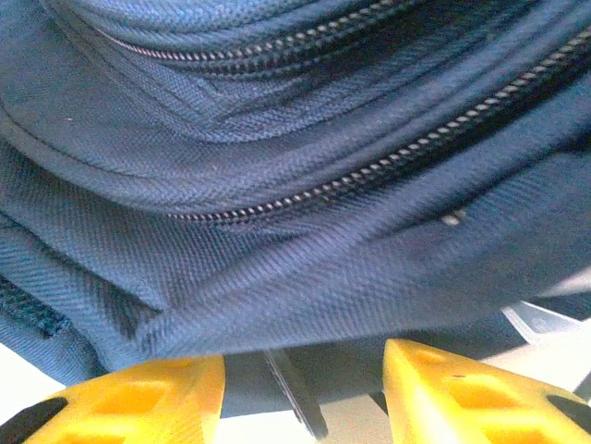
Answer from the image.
Quick one: the surface at column 383, row 339 or the surface at column 371, row 315, which is farther out from the camera?
[A] the surface at column 383, row 339 [B] the surface at column 371, row 315
A
Quick one: the surface at column 158, row 425 or the surface at column 402, row 373, which is farther out from the camera?
[A] the surface at column 402, row 373 [B] the surface at column 158, row 425
A
Quick one: the surface at column 259, row 405 or the surface at column 112, row 379, which is farther out from the camera?
[A] the surface at column 259, row 405 [B] the surface at column 112, row 379
A
If I'm looking through this camera, how far away is the surface at column 391, row 316?
[A] 2.1 cm [B] 6.4 cm [C] 3.7 cm [D] 11.3 cm
B
How far from the surface at column 112, row 379 is the surface at column 158, row 425?
[A] 4.3 cm [B] 9.5 cm [C] 2.0 cm [D] 20.6 cm
C
How far would I have to move to get from the surface at column 371, row 315 to the surface at column 391, row 316 in a straight line?
0.4 cm
